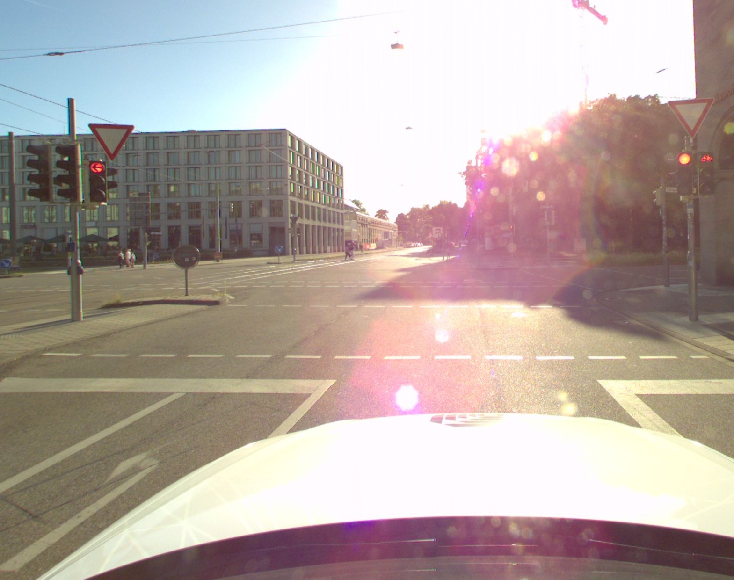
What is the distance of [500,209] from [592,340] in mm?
40820

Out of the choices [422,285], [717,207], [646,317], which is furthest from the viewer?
[422,285]

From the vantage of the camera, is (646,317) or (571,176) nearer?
(646,317)

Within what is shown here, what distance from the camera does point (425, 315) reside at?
9.95m

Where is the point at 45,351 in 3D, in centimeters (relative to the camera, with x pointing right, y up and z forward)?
(-459, -84, 799)

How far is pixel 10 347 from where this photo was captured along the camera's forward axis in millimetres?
8290

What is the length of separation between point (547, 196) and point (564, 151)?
4.37 metres

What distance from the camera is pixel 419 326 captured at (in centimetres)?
867

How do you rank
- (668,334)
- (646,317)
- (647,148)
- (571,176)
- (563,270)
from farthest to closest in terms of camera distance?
(647,148) → (571,176) → (563,270) → (646,317) → (668,334)

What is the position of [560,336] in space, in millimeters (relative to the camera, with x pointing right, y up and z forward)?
(3245, -787, 7236)

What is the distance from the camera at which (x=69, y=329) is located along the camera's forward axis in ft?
31.8

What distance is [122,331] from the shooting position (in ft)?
30.6

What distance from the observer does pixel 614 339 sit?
268 inches

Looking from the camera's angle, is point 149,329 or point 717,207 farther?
point 717,207

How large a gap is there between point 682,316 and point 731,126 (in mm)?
6986

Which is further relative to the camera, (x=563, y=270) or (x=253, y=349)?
(x=563, y=270)

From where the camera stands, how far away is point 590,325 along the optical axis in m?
8.01

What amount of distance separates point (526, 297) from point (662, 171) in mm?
34966

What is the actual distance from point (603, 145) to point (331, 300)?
3609cm

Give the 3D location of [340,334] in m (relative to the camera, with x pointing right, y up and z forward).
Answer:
(-0.37, -0.75, 8.27)

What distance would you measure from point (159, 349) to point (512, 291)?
9917 mm

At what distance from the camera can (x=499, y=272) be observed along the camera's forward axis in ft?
71.4

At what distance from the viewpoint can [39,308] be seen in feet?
47.1
